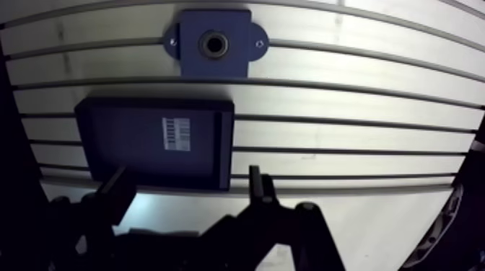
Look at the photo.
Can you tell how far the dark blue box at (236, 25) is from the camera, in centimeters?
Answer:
27 cm
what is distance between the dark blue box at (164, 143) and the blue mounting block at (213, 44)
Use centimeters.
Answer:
16 cm
